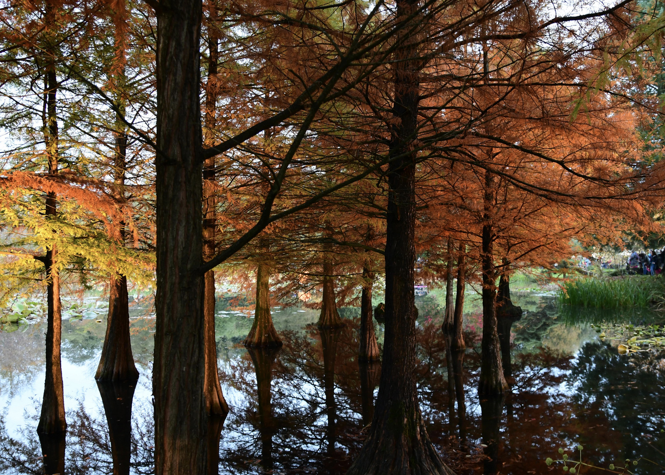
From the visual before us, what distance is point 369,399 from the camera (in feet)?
31.9

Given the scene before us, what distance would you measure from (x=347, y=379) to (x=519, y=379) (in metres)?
4.29

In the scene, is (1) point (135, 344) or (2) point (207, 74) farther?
(1) point (135, 344)

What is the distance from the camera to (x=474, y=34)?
423 cm

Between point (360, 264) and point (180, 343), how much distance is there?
31.7 feet

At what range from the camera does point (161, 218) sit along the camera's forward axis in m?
2.73

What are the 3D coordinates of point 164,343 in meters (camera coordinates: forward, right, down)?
(2.69, -1.02, 0.65)

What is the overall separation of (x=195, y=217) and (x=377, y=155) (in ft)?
8.49

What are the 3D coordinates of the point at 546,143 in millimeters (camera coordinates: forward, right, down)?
(6484, 3138, -1385)

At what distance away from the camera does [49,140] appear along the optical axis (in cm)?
721

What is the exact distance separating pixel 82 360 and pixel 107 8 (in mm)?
14079

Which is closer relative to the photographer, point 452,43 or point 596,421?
point 452,43

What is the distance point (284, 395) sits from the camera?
1041 centimetres

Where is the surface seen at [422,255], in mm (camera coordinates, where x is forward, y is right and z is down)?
(22922, 4679, 947)

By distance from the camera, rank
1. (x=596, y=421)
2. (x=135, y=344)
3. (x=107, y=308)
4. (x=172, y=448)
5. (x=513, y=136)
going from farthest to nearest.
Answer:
(x=107, y=308) → (x=135, y=344) → (x=596, y=421) → (x=513, y=136) → (x=172, y=448)

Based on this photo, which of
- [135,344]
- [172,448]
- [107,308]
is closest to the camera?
[172,448]

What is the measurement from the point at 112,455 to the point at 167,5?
7344 millimetres

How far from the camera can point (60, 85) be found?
7762 mm

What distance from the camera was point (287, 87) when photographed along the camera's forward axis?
5.55 metres

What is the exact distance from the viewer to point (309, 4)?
17.7 ft

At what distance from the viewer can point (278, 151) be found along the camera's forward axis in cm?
695

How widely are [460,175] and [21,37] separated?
5.58 meters
